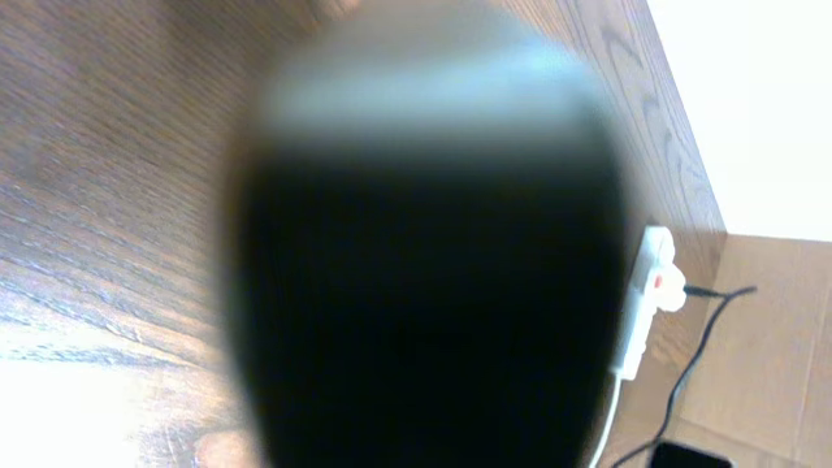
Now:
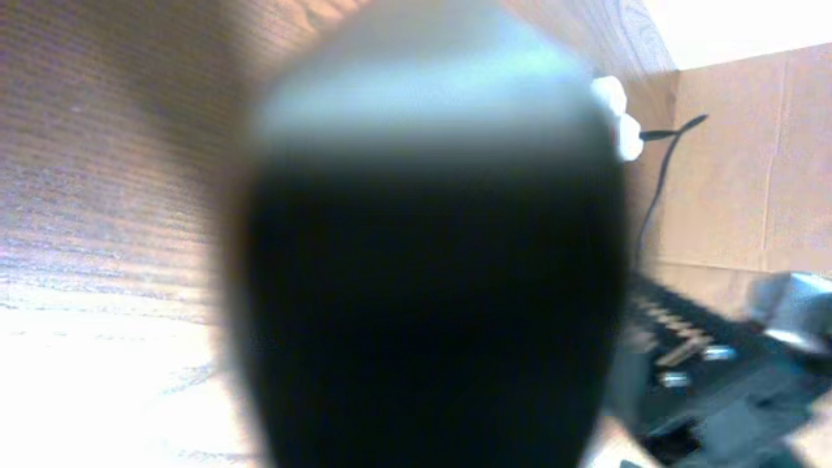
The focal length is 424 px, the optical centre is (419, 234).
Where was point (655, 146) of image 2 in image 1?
[698, 302]
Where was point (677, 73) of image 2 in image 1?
[725, 235]
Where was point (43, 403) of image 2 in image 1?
[122, 409]
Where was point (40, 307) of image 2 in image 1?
[153, 323]
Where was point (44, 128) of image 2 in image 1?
[211, 179]
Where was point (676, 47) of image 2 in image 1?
[731, 216]
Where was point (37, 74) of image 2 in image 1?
[222, 139]
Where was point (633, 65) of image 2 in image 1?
[685, 219]
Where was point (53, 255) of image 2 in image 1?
[178, 281]
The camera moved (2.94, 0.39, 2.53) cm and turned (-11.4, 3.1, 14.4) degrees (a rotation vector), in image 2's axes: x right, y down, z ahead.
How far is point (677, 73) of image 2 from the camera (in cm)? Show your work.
Match in image 1: (725, 235)
Lens distortion: small
With the camera's turn undone = (725, 235) rotated by (11.4, -3.1, -14.4) degrees = (682, 78)
Parallax in x = 682 - 677 = 5 px, too small to triangulate
Estimated depth ≈ 88.4 cm
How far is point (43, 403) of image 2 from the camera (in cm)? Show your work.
Match in image 1: (122, 409)
Lens distortion: small
With the camera's turn undone = (122, 409) rotated by (11.4, -3.1, -14.4) degrees = (152, 388)
Parallax in x = 152 - 43 = 109 px
Pixels from centre = 152 - 419 = -267 px
Depth = (focal length · move right - pixels from centre · move ahead) / parallax = (424 · 2.94 - (-267) · 2.53) / 109 = (1246.56 - (-675.51)) / 109 = 1922.07 / 109 = 17.6 cm
